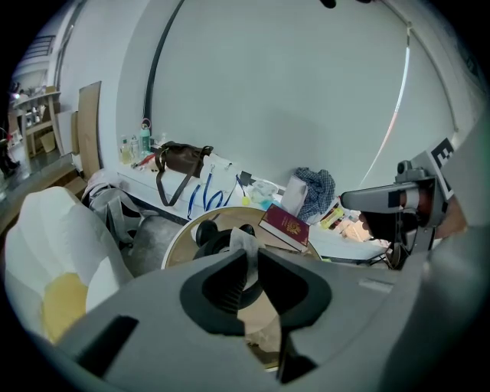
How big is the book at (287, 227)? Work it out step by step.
Physical span ≈ 23.1 cm
Edges: (264, 213), (308, 241)
Span in the image = √((308 - 264)² + (241 - 213)²) = 52 px
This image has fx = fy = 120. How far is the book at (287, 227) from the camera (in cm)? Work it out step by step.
Depth = focal length × physical span / span in the image = 120 × 23.1 / 52 = 53.3 cm
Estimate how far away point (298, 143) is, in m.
0.63
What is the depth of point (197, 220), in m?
0.42
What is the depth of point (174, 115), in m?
0.62
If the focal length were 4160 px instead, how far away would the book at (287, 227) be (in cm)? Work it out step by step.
Depth = focal length × physical span / span in the image = 4160 × 23.1 / 52 = 1848.0 cm
